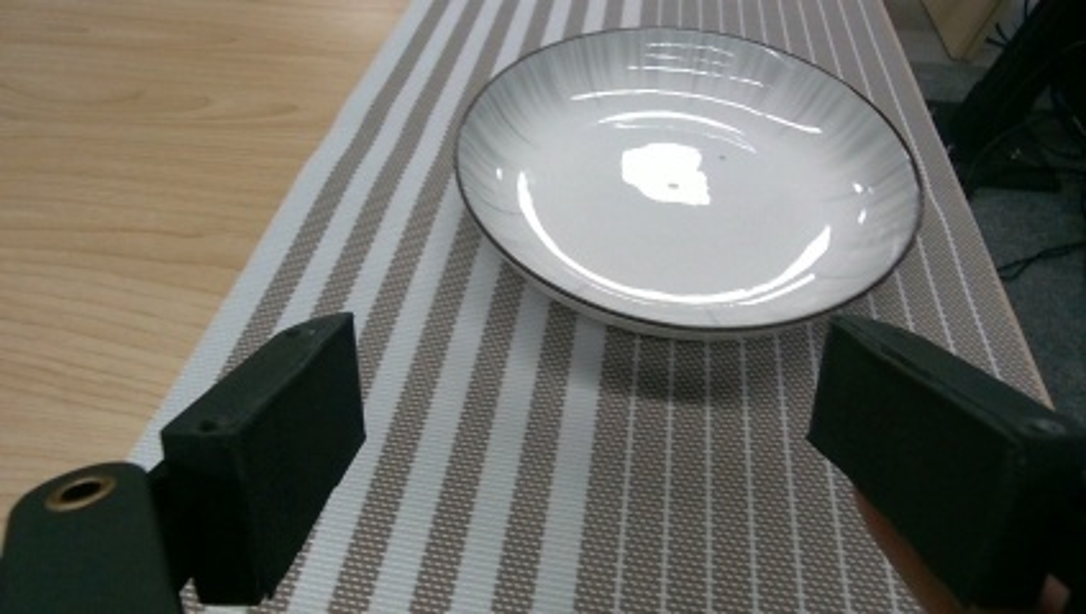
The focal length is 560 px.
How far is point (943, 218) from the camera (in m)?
0.24
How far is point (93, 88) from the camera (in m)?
0.31
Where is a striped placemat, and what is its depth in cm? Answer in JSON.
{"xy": [590, 474], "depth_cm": 17.8}
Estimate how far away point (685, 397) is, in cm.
19.4
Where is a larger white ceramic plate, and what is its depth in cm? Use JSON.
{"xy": [687, 175], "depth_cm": 25.2}
